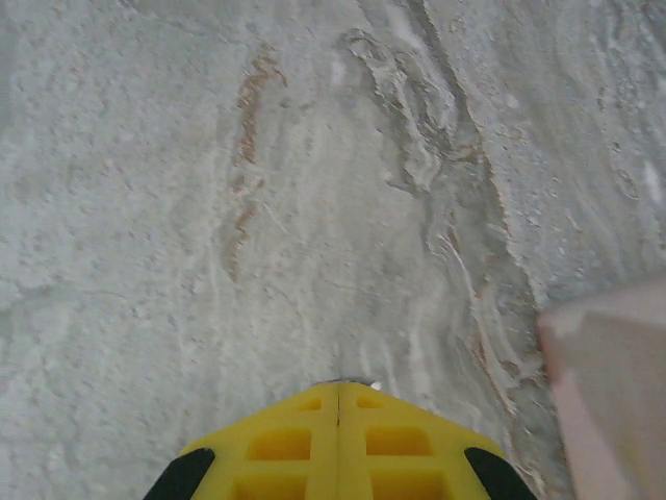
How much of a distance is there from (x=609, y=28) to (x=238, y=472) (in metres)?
0.415

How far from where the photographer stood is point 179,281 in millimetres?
152

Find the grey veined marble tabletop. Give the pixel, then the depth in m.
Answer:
(208, 208), 0.166 m

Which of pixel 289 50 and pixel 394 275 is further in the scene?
pixel 289 50

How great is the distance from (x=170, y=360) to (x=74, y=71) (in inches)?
5.01

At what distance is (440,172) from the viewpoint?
21.3 centimetres

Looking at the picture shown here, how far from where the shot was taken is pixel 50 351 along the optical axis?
0.132 m

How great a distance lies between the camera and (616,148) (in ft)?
0.890

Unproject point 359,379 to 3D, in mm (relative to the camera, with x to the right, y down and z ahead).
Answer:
(10, 51, 161)

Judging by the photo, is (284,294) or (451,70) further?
(451,70)

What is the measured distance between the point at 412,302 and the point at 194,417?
3.90 inches

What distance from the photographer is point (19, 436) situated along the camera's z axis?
12.2 centimetres

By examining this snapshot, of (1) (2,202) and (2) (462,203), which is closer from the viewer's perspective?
(1) (2,202)

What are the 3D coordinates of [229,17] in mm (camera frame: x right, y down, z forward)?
(-53, -119, 205)

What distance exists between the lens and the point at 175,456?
133 millimetres

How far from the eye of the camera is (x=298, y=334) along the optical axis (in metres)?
0.160

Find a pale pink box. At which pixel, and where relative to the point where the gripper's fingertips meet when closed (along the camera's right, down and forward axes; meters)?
[615,396], offset (0.108, 0.021, 0.063)

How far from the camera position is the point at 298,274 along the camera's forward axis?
0.169 m

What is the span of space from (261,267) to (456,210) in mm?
105
